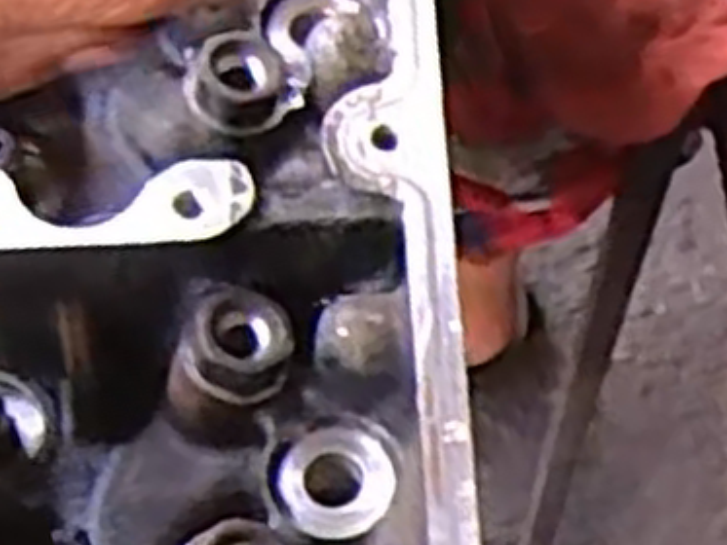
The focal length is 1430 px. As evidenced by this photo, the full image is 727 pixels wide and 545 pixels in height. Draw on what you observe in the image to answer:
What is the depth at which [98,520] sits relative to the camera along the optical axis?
0.897 feet

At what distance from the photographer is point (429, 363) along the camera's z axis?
24.1 centimetres

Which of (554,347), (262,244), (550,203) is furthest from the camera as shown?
(554,347)

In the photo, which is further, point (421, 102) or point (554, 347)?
point (554, 347)

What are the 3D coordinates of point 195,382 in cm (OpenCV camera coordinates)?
(-3.0, 2.0, 25.9)

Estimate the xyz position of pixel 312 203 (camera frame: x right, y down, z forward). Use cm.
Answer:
(-0.9, -1.2, 26.0)

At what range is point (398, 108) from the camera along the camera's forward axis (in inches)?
10.58

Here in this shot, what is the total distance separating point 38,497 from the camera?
0.914 feet

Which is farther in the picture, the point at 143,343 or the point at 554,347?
the point at 554,347

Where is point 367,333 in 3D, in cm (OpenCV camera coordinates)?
(0.1, 1.1, 24.8)

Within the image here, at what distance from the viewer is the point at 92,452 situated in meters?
0.282

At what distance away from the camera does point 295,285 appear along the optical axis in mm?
274

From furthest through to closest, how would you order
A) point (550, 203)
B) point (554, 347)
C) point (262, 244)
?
point (554, 347), point (550, 203), point (262, 244)

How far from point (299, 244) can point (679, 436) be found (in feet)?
1.974

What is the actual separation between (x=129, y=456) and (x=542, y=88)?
17.7 cm

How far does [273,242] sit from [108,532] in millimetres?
66

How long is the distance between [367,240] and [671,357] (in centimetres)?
61.7

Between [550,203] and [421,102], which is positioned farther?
[550,203]

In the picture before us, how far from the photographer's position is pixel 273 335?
257 mm

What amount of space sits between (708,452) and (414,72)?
0.598 meters

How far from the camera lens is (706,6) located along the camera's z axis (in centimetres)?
42.7

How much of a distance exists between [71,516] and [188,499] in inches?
0.99

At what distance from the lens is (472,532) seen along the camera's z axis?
8.93 inches
